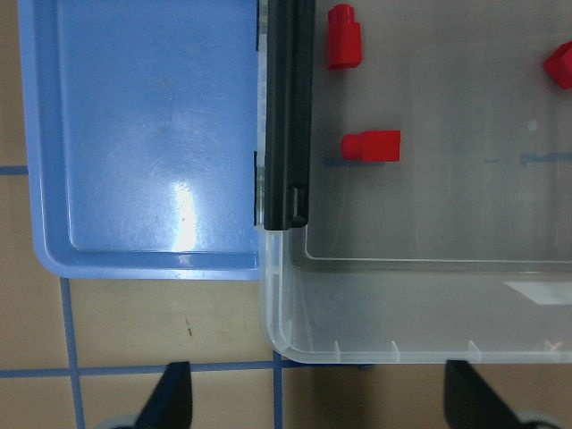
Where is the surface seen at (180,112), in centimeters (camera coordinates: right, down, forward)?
(-11.6, -10.9, 44.1)

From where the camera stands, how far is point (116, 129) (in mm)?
441

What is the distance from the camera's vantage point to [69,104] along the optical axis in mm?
435

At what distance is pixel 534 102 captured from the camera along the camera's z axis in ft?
1.489

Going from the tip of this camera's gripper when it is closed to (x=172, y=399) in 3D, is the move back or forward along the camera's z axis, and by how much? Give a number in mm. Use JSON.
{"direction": "back", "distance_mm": 40}

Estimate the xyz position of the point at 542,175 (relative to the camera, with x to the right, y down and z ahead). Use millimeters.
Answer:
(286, -44, 467)

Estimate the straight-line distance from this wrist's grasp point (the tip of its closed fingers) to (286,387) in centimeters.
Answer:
36.9

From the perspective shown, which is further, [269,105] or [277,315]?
[277,315]

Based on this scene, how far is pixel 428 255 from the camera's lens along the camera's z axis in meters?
0.477

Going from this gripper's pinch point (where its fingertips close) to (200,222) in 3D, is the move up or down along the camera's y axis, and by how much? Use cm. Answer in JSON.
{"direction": "up", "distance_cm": 5.0}

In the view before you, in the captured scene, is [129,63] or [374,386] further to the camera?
[374,386]

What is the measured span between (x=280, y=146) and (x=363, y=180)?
0.662 feet

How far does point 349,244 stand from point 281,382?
18.6 centimetres

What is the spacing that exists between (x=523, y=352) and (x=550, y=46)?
1.083 ft

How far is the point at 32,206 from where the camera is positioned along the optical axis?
42.7 centimetres

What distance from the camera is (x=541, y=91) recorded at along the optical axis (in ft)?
1.484

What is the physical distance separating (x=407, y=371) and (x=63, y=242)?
424 mm

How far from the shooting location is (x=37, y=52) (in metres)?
0.409

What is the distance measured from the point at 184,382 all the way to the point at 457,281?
0.393 m

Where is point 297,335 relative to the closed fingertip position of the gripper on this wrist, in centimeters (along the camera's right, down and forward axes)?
(-0.6, 3.8, 16.8)

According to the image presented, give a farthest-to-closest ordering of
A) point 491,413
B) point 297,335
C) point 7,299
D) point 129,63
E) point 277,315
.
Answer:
1. point 7,299
2. point 129,63
3. point 297,335
4. point 277,315
5. point 491,413

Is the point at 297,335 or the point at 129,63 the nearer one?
the point at 297,335

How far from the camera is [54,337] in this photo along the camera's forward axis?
47.6 centimetres

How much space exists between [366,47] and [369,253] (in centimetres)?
22.5

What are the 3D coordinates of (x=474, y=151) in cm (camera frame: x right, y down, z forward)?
(20.5, -7.0, 46.0)

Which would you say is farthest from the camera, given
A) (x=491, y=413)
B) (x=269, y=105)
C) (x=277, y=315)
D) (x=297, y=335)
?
(x=297, y=335)

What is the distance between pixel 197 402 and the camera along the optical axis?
1.626 feet
